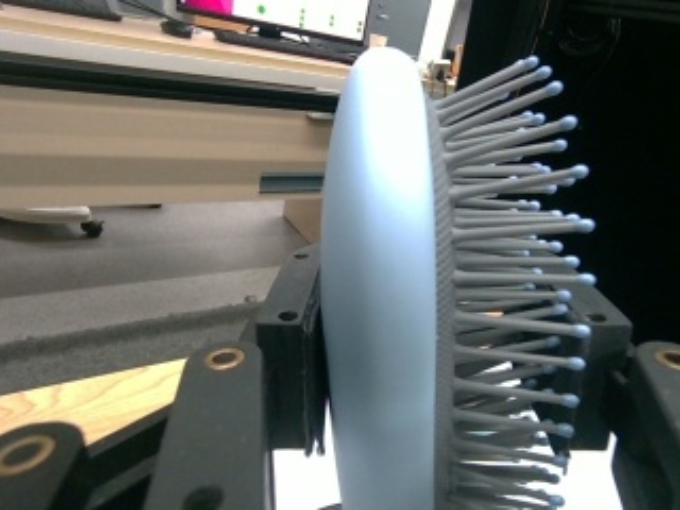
farther from lens, the brush @ (x=379, y=296) or the surface at (x=128, y=151): The surface at (x=128, y=151).
farther from lens, the surface at (x=1, y=111) or the surface at (x=430, y=200): The surface at (x=1, y=111).
farther from lens, the surface at (x=636, y=419) or the surface at (x=26, y=275): The surface at (x=26, y=275).
